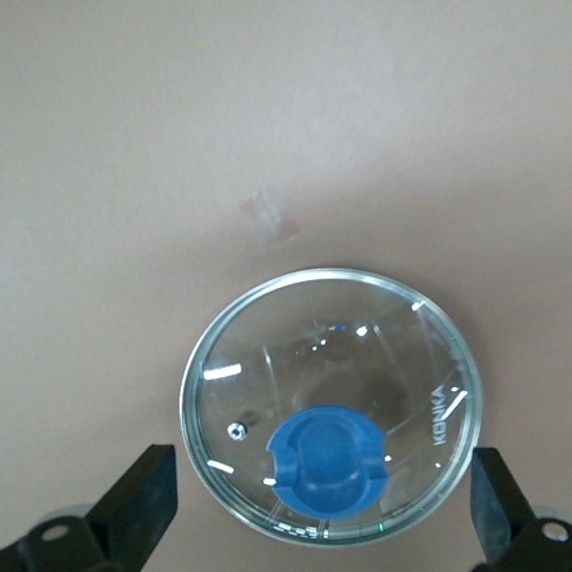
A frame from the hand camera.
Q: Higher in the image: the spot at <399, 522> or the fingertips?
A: the fingertips
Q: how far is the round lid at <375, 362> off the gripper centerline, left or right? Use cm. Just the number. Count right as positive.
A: +2.0
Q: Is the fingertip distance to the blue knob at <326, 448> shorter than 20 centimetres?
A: yes
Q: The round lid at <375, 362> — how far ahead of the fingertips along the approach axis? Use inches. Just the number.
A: 5.0
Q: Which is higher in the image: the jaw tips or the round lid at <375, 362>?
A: the round lid at <375, 362>
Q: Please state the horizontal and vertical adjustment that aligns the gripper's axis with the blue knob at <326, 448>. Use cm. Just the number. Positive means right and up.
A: (-0.5, -3.3)
